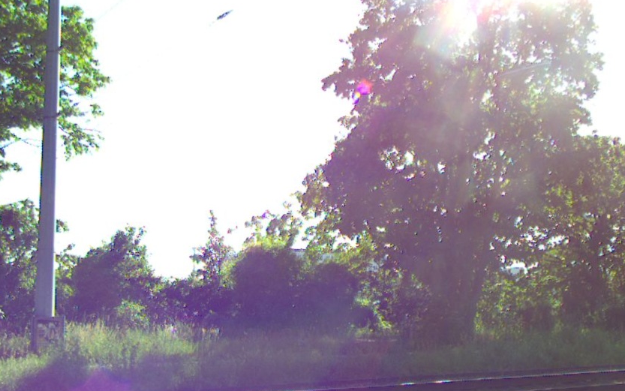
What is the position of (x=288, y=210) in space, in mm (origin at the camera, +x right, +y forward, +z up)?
(-1409, 40564, -819)

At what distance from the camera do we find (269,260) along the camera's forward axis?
2856 centimetres

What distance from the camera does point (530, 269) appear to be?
4355 cm

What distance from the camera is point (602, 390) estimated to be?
11.0 m

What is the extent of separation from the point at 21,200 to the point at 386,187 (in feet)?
43.0

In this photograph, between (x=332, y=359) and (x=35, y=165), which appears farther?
(x=35, y=165)

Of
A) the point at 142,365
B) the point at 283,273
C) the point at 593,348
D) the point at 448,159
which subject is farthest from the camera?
the point at 283,273

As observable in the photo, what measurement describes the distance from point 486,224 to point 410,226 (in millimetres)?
2410

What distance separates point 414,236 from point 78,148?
11.1 meters

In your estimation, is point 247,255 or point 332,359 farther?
point 247,255

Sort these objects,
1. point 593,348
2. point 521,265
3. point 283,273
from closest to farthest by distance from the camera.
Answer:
point 593,348
point 283,273
point 521,265

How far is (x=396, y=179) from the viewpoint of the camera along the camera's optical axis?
25.7 metres

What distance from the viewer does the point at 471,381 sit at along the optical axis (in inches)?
505

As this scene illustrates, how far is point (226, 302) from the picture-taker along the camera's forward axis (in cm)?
2961

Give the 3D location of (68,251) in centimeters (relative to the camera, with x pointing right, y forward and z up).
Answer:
(-914, 2670, -194)

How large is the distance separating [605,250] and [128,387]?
131ft

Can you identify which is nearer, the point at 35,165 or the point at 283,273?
the point at 35,165

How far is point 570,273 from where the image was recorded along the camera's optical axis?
42352mm

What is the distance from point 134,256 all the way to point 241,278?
4.24 meters

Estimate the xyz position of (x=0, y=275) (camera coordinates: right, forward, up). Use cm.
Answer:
(-1095, 2457, -260)

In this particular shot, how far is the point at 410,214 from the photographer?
2672 cm

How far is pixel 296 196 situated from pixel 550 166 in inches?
557

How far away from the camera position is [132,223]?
2921 cm
